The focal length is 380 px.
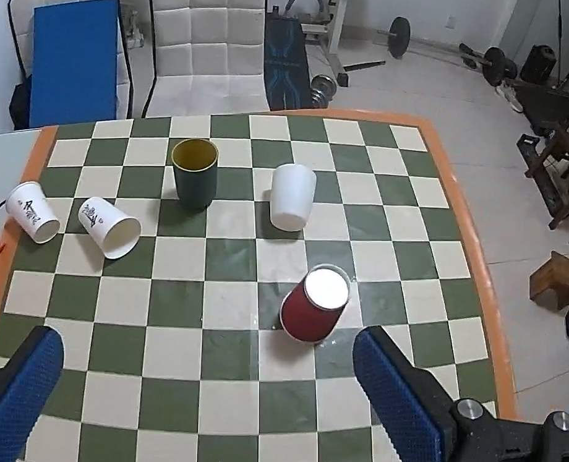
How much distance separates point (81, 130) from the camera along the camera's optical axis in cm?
68.8

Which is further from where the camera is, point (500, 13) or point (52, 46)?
point (500, 13)

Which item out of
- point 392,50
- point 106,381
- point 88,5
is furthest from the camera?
point 392,50

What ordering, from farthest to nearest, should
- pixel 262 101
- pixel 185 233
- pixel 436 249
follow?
pixel 262 101 → pixel 436 249 → pixel 185 233

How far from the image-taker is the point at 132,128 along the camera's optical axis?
2.328 feet

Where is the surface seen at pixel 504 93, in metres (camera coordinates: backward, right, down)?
(-2.471, 1.783, -1.024)

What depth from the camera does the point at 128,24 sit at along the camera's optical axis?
79.14 inches

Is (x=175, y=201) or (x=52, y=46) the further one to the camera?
(x=52, y=46)

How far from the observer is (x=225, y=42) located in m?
1.23

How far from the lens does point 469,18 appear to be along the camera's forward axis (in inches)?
95.30

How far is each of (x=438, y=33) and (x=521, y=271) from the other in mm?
1944

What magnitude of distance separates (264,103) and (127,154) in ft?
2.33

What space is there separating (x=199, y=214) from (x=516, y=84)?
2.99 metres

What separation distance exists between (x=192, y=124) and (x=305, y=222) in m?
0.33

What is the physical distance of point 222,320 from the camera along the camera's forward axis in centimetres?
53.5

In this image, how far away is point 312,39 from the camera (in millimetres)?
2364

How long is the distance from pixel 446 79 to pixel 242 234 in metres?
2.47

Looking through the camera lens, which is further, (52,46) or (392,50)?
(392,50)

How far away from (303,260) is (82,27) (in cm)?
102.2

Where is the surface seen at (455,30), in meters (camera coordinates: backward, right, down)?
(-2.516, 1.451, -1.542)

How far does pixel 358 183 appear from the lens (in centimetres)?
71.8

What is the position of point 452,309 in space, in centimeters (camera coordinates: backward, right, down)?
(-60.6, 29.7, 13.4)

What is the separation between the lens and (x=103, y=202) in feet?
1.78
